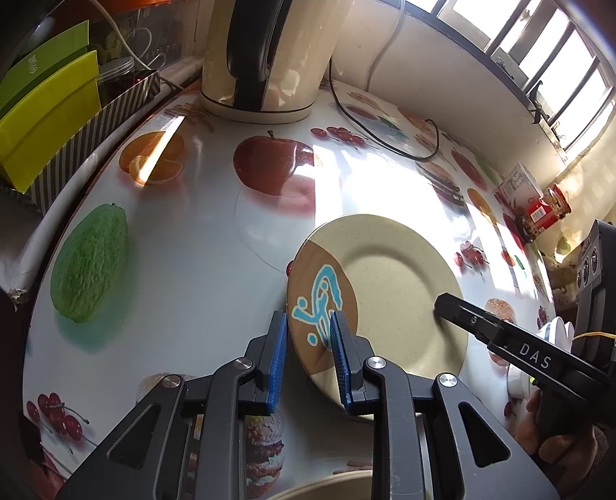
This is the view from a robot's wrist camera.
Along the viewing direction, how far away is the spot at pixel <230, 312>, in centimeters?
13.3 cm.
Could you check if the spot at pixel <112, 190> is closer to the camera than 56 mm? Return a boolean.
False
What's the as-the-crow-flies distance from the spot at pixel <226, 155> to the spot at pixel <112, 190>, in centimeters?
10.6 cm.
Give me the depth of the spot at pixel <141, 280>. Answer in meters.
0.123 m.
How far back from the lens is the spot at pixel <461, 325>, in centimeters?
13.4 cm.
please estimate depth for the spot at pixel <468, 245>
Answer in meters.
0.234 m.
